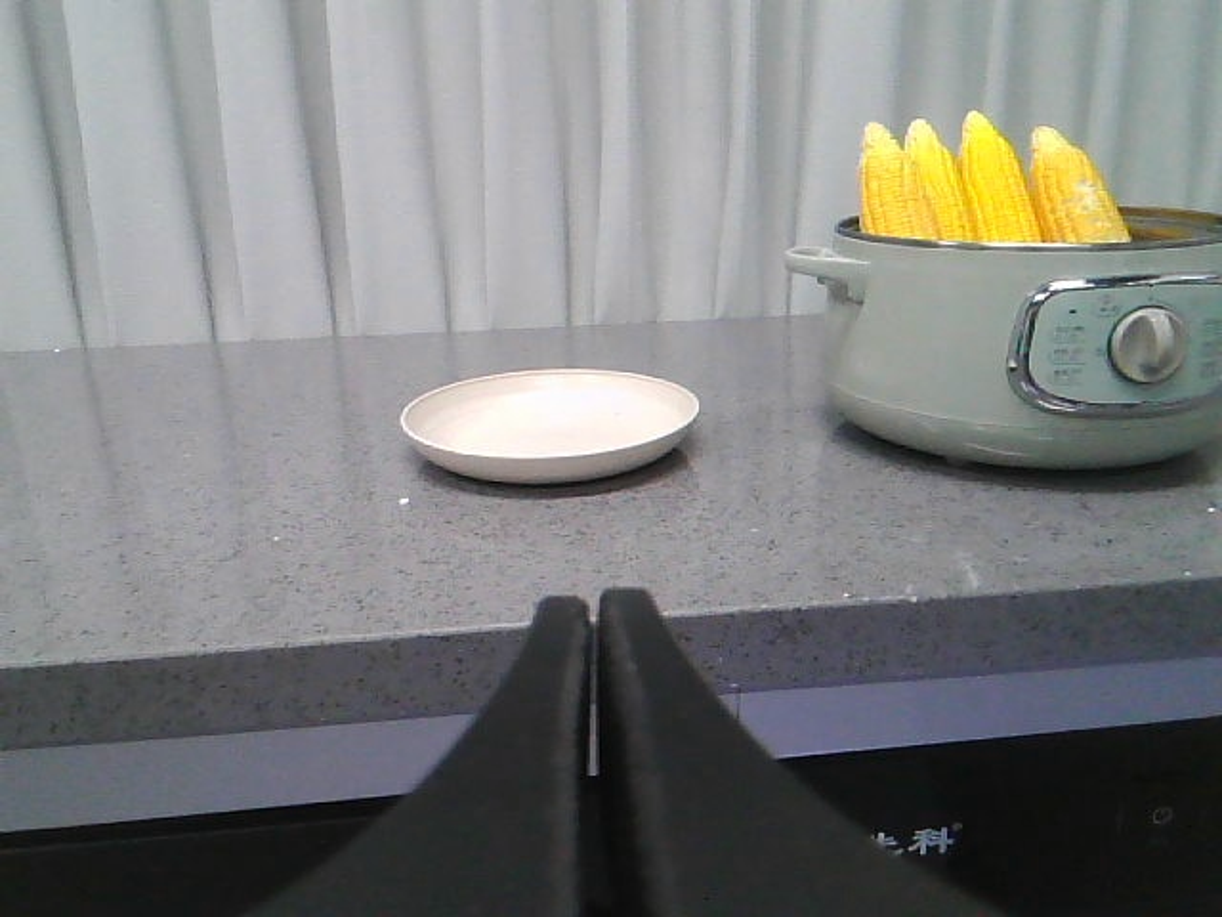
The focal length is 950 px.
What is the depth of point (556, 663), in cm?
9.7
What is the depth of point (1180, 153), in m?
1.041
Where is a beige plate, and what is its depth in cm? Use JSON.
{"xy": [531, 425], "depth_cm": 66.7}
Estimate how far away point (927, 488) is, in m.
0.544
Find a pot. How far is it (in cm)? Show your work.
Location: (982, 352)
Edges: (1004, 245), (1004, 465)
Size in the image = 465 - 245 = 220 px
Actual size ≈ 12.3 cm
Distance from the camera = focal length · actual size / size in the image = 950 · 12.3 / 220 = 53.1 cm
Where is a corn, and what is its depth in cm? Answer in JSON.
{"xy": [1003, 214], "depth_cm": 65.5}
